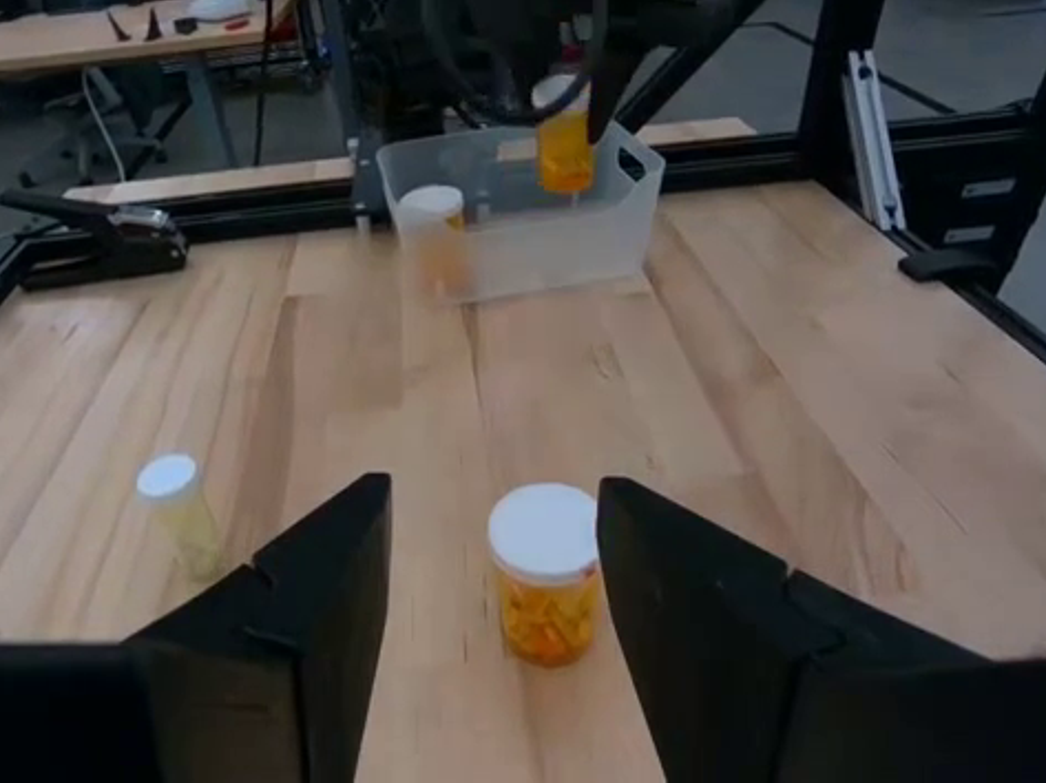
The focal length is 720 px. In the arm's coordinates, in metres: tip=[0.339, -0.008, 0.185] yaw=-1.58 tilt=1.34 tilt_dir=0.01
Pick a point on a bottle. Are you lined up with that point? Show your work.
Bottle: at (547, 573)
Going straight down, the gripper lands: below the picture
Offset right in the picture: about 0.015 m
Offset up in the picture: about 0.096 m
Picture right, in the arm's axes = (cos(yaw), sin(yaw)) = (cos(-1.58), sin(-1.58)) = (-0.009, -1.000)
Picture up, in the arm's axes = (-sin(yaw), cos(yaw)) = (1.000, -0.009)
Move = offset right * picture right + offset up * picture up = 0.015 * (-0.009, -1.000) + 0.096 * (1.000, -0.009) = (0.096, -0.016) m
New position = tip + move = (0.339, -0.008) + (0.096, -0.016) = (0.435, -0.024) m
Length of the move = sqrt(0.096^2 + (-0.016)^2) = 0.097 m
Lined up (within 0.02 m)? 0.097 >= 0.02, so no
